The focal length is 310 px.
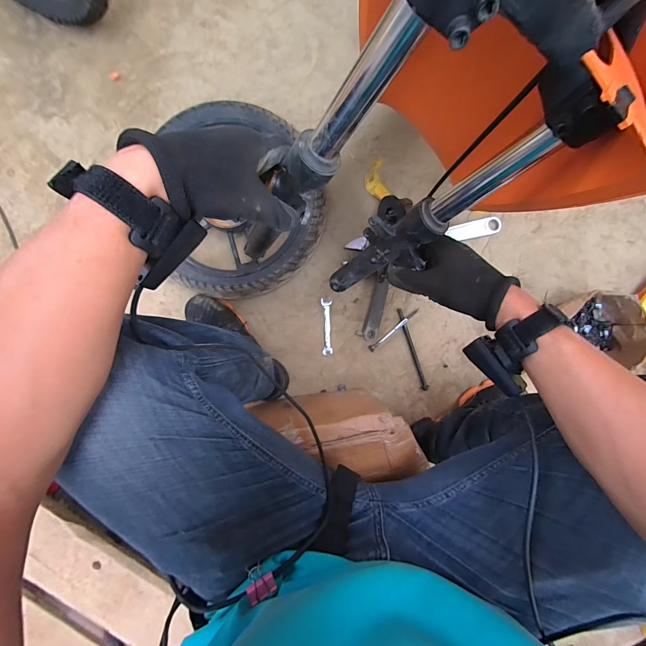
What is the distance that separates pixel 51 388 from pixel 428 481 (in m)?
0.396

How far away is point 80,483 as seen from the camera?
0.760ft

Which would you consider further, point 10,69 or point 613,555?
point 10,69

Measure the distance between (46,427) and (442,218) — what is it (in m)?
0.355

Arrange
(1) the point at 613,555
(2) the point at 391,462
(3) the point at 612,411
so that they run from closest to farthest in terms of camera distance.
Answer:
(3) the point at 612,411
(1) the point at 613,555
(2) the point at 391,462

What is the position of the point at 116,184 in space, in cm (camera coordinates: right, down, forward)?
(-12.2, -8.2, 18.7)

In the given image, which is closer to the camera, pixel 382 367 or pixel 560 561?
pixel 560 561

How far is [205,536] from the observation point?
275 millimetres

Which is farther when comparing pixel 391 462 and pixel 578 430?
pixel 391 462

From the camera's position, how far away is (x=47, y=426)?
17.2cm

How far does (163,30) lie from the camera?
689mm

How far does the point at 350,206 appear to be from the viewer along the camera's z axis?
70.0cm

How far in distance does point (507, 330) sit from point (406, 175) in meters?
0.511

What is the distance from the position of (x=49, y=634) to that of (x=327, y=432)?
2.166 feet

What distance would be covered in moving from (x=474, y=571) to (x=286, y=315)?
1.715 ft

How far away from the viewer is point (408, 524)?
0.350 meters

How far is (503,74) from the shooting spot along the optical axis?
363 mm

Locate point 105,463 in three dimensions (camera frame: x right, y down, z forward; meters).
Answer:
(-0.159, 0.103, 0.231)

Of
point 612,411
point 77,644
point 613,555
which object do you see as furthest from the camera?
point 77,644

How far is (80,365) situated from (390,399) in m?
0.614

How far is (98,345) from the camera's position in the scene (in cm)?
19.2

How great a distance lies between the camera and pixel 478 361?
350mm

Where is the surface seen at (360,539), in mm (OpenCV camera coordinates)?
(39, 224, 322)
